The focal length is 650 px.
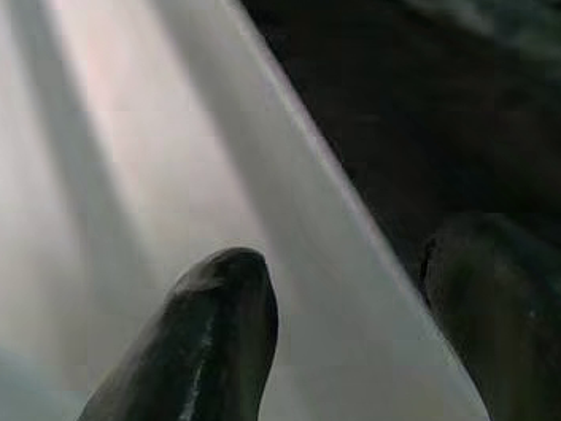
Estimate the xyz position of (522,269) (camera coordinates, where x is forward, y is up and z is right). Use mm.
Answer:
(74, -7, 28)

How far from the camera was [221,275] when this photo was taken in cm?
8.2

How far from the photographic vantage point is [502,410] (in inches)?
3.07

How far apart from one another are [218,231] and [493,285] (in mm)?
92

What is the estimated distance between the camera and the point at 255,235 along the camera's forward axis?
6.19 inches

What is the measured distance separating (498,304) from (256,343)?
3.1 centimetres

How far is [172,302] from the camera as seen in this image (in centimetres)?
7.8

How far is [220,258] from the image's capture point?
90 mm

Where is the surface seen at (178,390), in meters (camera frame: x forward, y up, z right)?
(0.064, -0.018, -0.010)

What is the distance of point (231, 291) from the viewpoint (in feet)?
0.260

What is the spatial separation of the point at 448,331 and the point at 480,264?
0.017 metres

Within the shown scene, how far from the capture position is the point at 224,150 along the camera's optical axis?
17.3 cm

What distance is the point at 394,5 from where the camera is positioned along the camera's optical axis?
0.772ft

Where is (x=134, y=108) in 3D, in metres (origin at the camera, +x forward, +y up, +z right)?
(0.188, 0.030, -0.043)

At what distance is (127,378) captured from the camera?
0.066 metres
